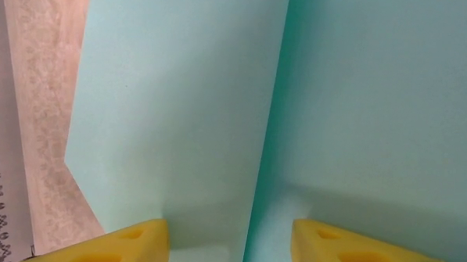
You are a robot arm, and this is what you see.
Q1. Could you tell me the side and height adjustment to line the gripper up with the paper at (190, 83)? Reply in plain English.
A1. The end effector points straight at the paper at (190, 83) after shifting 12 mm left and 41 mm up.

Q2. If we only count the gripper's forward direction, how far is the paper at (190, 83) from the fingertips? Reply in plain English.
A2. The approach depth from the fingertips to the paper at (190, 83) is about 20 mm.

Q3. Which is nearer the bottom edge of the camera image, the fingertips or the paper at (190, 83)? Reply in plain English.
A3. The fingertips are nearer the bottom of the camera image than the paper at (190, 83).

